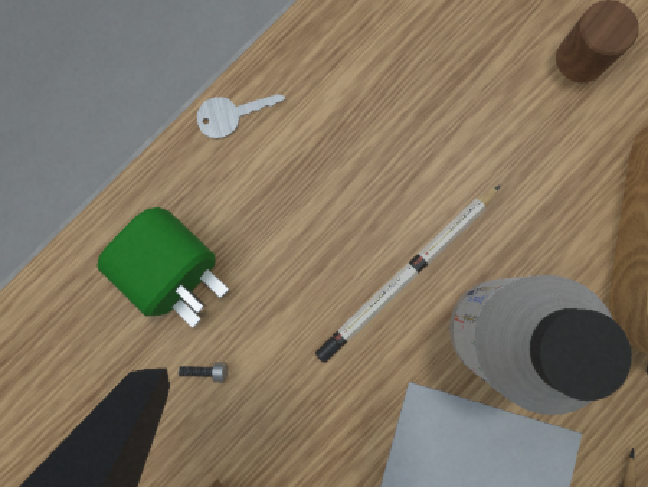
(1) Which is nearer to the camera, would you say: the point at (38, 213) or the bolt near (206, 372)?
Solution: the bolt near (206, 372)
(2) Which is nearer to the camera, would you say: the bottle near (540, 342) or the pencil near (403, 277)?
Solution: the bottle
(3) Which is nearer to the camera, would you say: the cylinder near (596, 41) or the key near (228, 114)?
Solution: the cylinder
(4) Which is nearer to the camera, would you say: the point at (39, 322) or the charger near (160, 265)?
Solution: the charger near (160, 265)
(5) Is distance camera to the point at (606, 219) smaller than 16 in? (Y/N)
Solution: Y
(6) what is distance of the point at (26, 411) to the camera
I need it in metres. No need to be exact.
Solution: 0.33 m
